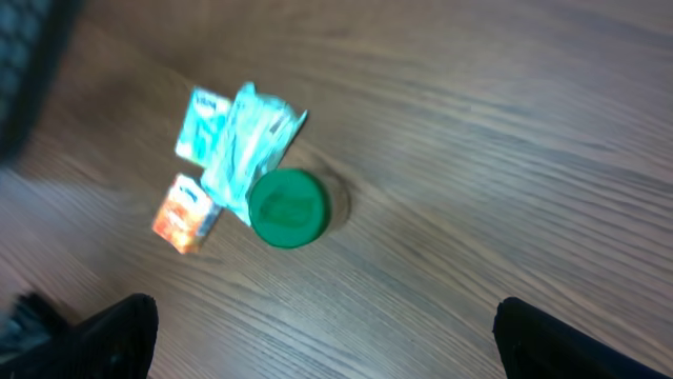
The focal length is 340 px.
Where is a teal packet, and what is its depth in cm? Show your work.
Location: (208, 106)
Opposite edges: (192, 162), (213, 94)
Size in pixels = sqrt((213 - 192)^2 + (162 - 94)^2) = 71 px
Physical size ≈ 7.6 cm
Depth = focal length * physical size / size in pixels = 340 * 7.6 / 71 = 36.4 cm
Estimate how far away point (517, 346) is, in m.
0.086
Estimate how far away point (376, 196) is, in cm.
33.5
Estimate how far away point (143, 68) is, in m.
0.417
